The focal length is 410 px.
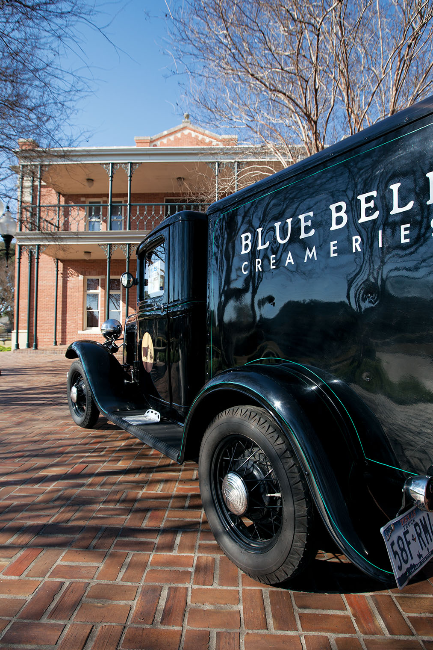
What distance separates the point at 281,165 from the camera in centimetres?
1154

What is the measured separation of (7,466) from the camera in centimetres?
360

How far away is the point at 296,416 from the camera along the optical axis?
185cm

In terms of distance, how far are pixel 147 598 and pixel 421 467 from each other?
1.35m

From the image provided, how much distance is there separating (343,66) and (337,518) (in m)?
7.77

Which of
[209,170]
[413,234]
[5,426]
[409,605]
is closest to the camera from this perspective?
[413,234]

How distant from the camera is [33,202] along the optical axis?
1328 cm

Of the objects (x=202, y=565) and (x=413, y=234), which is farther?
(x=202, y=565)

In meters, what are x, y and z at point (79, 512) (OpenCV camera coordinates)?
(-0.91, 1.23, 2.76)

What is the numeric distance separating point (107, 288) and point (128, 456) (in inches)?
383

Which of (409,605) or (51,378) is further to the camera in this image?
(51,378)

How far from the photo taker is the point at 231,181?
12094 mm

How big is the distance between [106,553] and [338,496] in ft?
4.38

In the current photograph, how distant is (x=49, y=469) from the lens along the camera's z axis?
3546 millimetres

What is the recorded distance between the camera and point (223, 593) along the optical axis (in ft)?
6.41

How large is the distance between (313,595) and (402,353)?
1236 millimetres

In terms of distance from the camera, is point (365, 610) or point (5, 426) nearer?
point (365, 610)

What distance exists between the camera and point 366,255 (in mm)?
1790

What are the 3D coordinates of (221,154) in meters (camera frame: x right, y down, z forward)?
(0.14, -5.07, 12.24)

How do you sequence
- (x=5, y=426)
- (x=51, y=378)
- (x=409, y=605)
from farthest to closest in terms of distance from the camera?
(x=51, y=378), (x=5, y=426), (x=409, y=605)

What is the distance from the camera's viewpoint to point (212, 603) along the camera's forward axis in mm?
1885

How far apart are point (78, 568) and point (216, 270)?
1.91 meters

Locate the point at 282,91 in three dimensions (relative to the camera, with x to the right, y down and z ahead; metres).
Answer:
(1.24, -4.41, 7.73)
